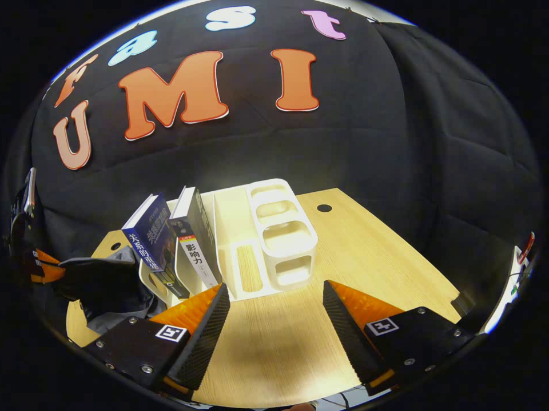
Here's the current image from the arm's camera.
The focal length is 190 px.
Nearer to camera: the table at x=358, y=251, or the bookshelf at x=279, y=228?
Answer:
The bookshelf sits closer.
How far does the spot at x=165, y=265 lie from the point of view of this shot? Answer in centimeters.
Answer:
It's about 29.1 centimeters away.
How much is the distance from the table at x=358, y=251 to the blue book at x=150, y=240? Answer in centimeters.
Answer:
About 47.9 centimeters.
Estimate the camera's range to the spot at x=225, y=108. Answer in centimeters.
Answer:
It's about 47.3 centimeters away.
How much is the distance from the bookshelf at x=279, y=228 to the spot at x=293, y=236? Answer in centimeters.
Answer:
Estimated: 3.4 centimeters.
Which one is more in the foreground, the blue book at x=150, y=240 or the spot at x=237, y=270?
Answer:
It looks like the blue book at x=150, y=240 is nearer.
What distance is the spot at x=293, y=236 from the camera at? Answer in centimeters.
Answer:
Looks like 33.7 centimeters.
